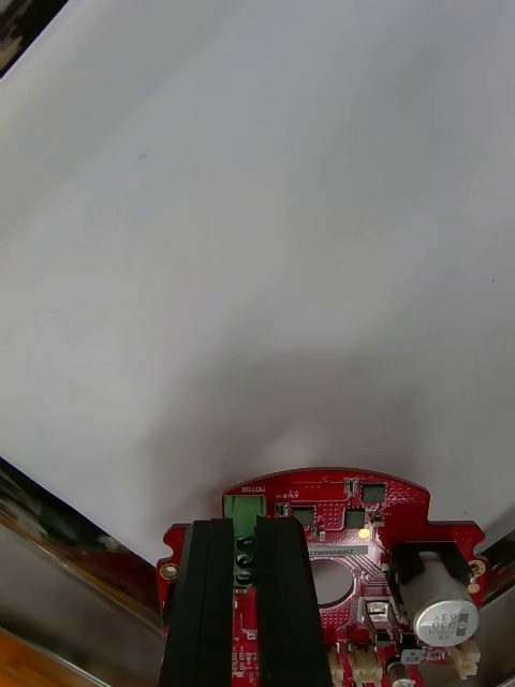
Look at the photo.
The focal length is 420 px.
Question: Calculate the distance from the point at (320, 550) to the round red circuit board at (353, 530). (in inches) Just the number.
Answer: 0.4

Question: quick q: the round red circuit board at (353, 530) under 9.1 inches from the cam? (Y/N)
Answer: Y

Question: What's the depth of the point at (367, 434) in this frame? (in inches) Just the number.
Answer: 5.3

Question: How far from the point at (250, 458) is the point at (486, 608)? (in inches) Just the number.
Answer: 4.1

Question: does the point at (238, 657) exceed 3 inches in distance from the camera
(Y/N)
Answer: Y

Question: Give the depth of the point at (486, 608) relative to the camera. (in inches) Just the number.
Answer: 5.8

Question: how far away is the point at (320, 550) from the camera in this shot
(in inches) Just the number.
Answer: 4.7

